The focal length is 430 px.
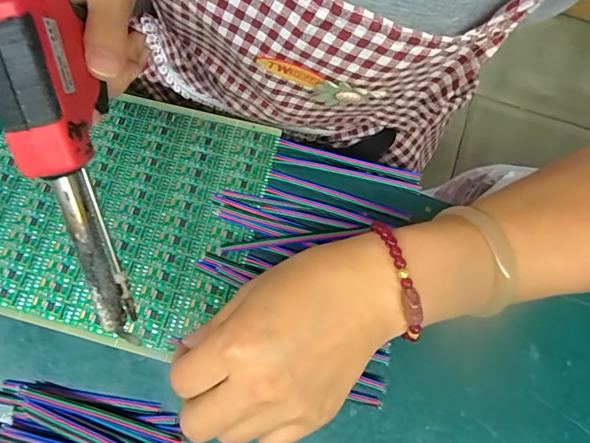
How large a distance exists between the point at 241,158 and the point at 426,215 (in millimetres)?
129

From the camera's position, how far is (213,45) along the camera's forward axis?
0.269 metres

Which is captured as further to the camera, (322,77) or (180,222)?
(180,222)

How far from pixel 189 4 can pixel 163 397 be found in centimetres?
22.8

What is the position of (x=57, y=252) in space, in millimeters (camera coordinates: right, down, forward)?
(-157, 20, 274)

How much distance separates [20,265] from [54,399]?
86mm

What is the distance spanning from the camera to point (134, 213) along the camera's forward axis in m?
0.283

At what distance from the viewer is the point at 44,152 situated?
17.5 cm

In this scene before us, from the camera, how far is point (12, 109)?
0.166 m

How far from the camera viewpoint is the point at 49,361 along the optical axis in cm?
26.1

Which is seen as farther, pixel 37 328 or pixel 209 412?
pixel 37 328

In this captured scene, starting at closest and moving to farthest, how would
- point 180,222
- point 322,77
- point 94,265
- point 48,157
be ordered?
point 48,157 < point 94,265 < point 322,77 < point 180,222

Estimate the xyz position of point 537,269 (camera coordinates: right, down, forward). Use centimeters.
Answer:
(12.3, 2.3, 23.5)

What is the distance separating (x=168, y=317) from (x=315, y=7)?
0.651 ft

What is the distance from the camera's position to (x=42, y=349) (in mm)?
263

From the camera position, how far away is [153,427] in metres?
0.251

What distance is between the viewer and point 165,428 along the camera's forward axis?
9.91 inches

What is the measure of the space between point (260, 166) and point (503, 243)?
15.3 centimetres

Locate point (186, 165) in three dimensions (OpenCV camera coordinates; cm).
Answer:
(-7.6, -3.9, 29.2)

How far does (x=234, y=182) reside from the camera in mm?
291

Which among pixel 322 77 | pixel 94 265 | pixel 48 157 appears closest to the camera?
pixel 48 157

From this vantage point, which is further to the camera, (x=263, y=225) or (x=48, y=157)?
(x=263, y=225)

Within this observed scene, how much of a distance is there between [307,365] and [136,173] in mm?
173
